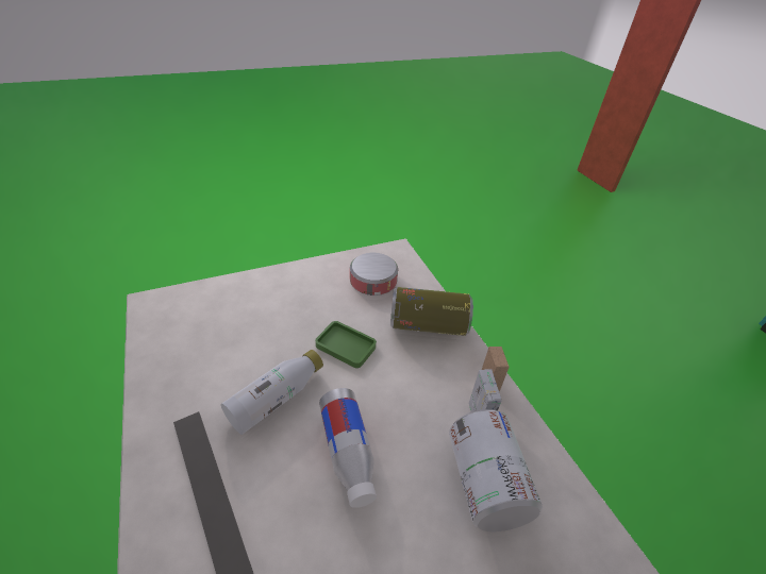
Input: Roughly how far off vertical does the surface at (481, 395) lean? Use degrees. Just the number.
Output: 1
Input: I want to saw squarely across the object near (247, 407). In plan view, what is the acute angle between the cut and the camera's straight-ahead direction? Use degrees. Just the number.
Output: 47
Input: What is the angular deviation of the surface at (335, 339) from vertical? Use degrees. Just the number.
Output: 90
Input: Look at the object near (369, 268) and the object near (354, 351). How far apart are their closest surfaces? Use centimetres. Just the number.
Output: 8.4
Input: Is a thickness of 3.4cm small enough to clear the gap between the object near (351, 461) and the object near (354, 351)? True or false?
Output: true
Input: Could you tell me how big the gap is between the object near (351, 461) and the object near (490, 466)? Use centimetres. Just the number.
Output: 9.4
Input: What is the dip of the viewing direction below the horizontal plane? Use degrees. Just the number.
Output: 41
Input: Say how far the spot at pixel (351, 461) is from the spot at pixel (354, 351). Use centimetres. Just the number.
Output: 19.7
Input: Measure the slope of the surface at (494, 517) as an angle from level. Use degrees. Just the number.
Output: 89
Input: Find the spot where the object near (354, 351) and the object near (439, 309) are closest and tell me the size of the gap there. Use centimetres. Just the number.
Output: 3.3
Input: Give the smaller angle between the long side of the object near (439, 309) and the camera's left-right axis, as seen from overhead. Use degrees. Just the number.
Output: 5
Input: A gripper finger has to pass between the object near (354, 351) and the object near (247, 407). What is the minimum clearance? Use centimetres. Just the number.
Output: 2.8
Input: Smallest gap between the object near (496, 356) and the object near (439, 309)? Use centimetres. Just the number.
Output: 5.4
